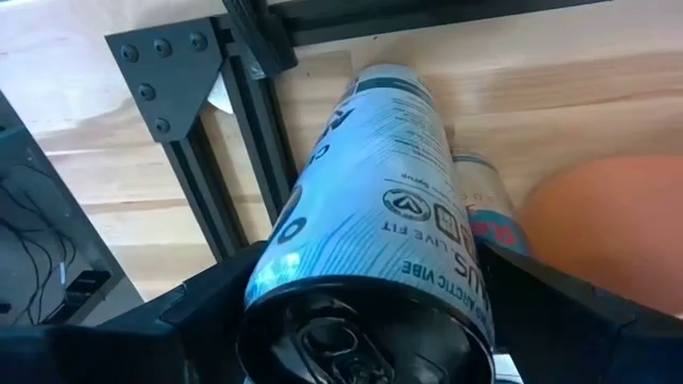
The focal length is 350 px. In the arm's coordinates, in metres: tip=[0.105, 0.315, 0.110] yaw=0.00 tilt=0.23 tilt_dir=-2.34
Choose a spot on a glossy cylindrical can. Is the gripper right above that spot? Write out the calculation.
Glossy cylindrical can: at (368, 313)
Spot straight below the gripper: (376, 255)
Gap right in the picture ~ 0.001 m
Gap up in the picture ~ 0.016 m (as if seen from straight overhead; perspective puts the point's pixel below the landing spot)
Picture right, in the arm's axes = (cos(yaw), sin(yaw)) = (cos(0.00), sin(0.00)) = (1.000, 0.000)
Picture up, in the arm's axes = (-sin(yaw), cos(yaw)) = (0.000, 1.000)
Move = gap right * picture right + gap up * picture up = 0.001 * (1.000, 0.000) + 0.016 * (0.000, 1.000) = (0.001, 0.016) m
Target = tip + move = (0.105, 0.315) + (0.001, 0.016) = (0.106, 0.331) m
Distance to move = sqrt(0.001**2 + 0.016**2) = 0.016 m
Lined up (within 0.02 m)? 0.016 < 0.02, so yes
